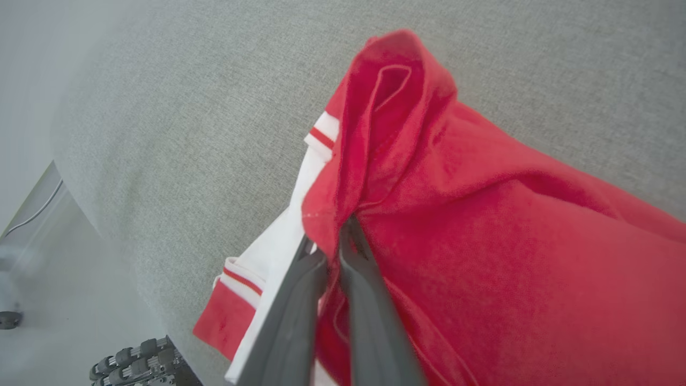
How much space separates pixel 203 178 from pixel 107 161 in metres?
0.130

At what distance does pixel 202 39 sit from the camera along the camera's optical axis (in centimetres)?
23.7

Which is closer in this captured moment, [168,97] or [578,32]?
[578,32]

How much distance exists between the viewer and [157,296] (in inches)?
6.98

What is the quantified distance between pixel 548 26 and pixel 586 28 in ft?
0.058

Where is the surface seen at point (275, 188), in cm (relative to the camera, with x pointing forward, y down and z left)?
(16.4, -1.6, 4.2)

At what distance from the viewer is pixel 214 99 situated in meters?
0.207

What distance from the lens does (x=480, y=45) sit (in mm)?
140

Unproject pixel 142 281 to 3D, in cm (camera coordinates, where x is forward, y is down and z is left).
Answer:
(18.6, 4.9, 14.5)

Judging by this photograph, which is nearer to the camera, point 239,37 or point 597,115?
point 597,115

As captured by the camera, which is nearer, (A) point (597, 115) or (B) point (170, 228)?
(A) point (597, 115)

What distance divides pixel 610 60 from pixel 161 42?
14.57 inches

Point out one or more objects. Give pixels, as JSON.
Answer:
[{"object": "garment", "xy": [483, 225]}]

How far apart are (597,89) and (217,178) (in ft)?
0.724

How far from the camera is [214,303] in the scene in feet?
0.499

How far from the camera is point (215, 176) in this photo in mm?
187

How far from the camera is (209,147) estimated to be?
196 millimetres

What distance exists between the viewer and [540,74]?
0.411ft
